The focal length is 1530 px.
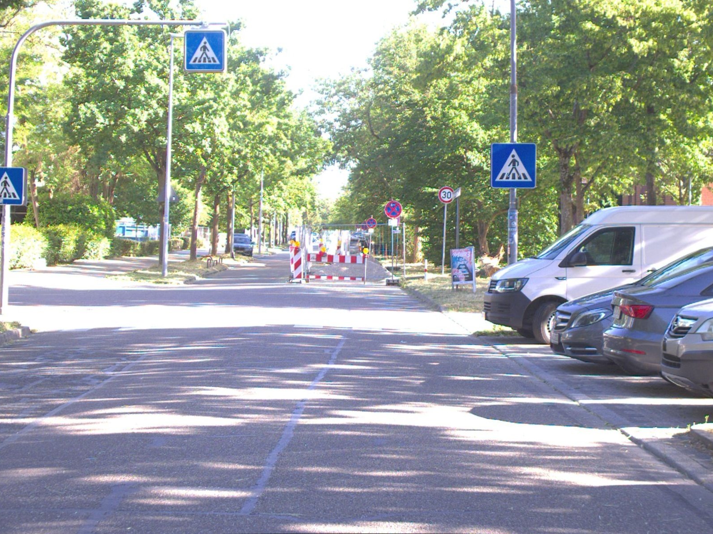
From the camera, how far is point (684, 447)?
11378 millimetres

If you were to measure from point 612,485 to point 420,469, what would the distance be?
1268mm

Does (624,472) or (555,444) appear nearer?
(624,472)

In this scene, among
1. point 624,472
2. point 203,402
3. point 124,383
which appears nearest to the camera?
point 624,472

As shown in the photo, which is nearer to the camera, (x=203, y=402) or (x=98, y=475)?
(x=98, y=475)

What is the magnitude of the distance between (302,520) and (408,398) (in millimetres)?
6408

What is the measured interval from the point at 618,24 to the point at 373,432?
25671 millimetres

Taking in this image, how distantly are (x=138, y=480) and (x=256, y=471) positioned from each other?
96cm

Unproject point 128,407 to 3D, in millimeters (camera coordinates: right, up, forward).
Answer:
(-1979, -1217, 13249)

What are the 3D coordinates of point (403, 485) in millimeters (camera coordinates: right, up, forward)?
(286, -1333, 9372)

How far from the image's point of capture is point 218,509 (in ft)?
27.8

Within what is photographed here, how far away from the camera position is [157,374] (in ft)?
55.1

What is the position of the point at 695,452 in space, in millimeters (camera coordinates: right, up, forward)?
(2463, -1343, 11112)

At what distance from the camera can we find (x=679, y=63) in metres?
35.5

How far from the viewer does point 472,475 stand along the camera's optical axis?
9789 mm

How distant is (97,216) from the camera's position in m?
75.0

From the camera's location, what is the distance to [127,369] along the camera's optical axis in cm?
1760

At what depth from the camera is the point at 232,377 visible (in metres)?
15.9

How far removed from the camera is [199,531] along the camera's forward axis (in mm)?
7728

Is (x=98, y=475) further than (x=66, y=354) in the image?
No

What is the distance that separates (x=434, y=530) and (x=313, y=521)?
679mm

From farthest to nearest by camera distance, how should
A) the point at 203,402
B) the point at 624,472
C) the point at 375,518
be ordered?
the point at 203,402, the point at 624,472, the point at 375,518

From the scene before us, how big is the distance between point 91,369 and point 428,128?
4429cm
